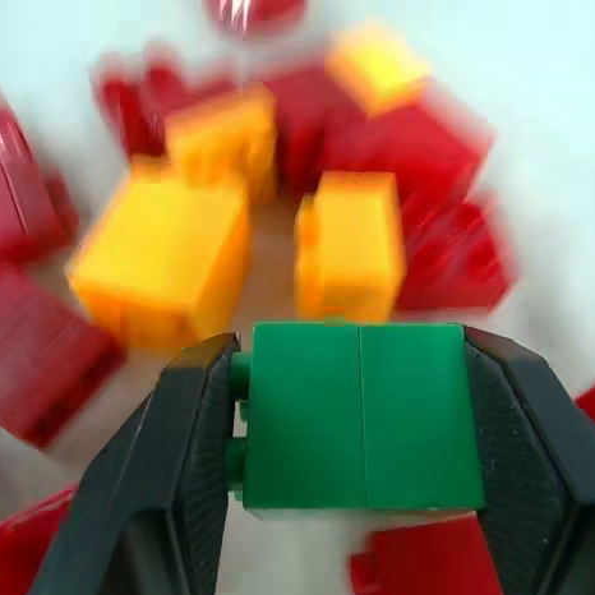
length (the green block located at [419, 421]) ... 1.2 inches
object width the green block located at [419, 421] ... 0.7 inches
the green block located at [419, 421] depth from viewpoint ... 3.2 inches
